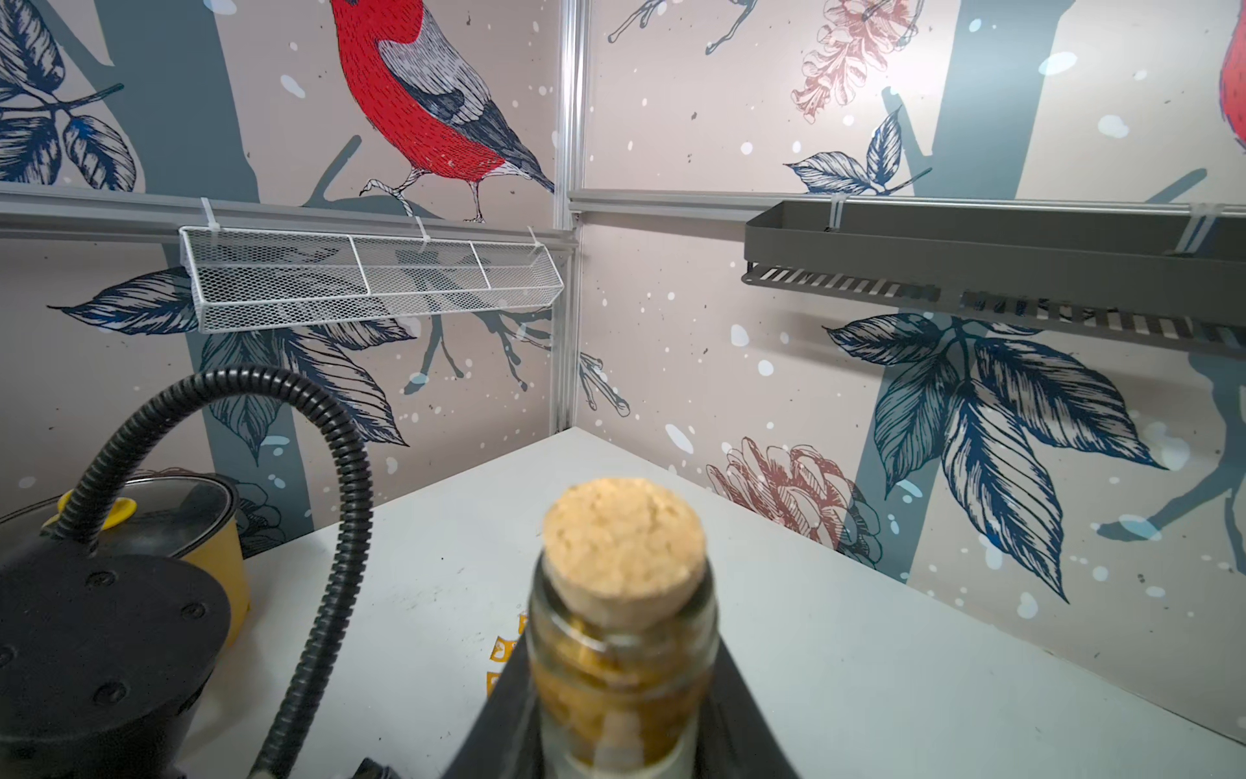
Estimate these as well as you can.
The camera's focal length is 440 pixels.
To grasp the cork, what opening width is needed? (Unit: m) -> 0.022 m
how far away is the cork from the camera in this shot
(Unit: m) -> 0.060 m
